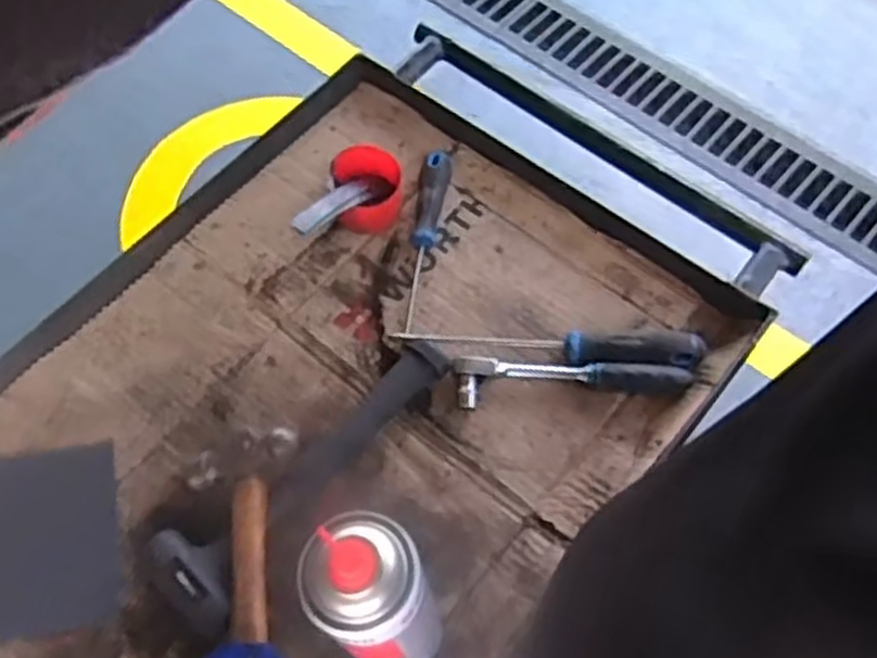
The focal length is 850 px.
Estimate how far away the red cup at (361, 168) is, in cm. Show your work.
Opposite edges: (366, 143), (366, 233)
Actual size parallel to the image plane ≈ 8.1 cm
Size in the image = 233 − 143 = 90 px
Distance from the camera = focal length × actual size ÷ size in the image = 850 × 8.1 ÷ 90 = 76.5 cm
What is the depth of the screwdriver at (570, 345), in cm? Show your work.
Opposite edges: (388, 337), (707, 343)
Actual size parallel to the image plane ≈ 26.4 cm
Size in the image = √((707 − 388)² + (343 − 337)²) = 319 px
Distance from the camera = focal length × actual size ÷ size in the image = 850 × 26.4 ÷ 319 = 70.3 cm
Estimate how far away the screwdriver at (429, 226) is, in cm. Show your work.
Opposite edges: (441, 149), (405, 331)
Actual size parallel to the image plane ≈ 16.5 cm
Size in the image = √((441 − 405)² + (331 − 149)²) = 186 px
Distance from the camera = focal length × actual size ÷ size in the image = 850 × 16.5 ÷ 186 = 75.4 cm
